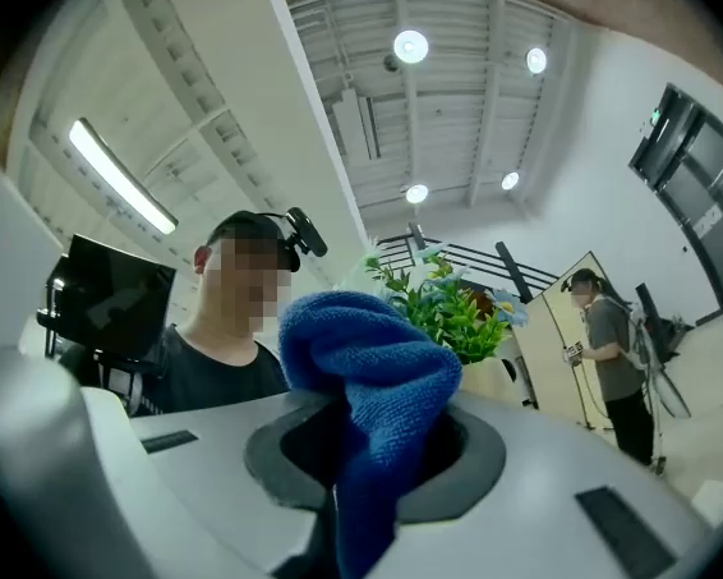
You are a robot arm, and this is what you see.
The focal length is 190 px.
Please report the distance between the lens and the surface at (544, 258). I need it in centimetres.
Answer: 396.2
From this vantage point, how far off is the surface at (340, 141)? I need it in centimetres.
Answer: 380.9
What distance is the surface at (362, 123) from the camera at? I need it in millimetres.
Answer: 3392
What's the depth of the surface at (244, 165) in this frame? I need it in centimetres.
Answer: 137.7
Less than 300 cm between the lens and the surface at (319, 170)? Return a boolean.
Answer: true
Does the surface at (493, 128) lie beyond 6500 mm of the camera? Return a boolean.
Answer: false
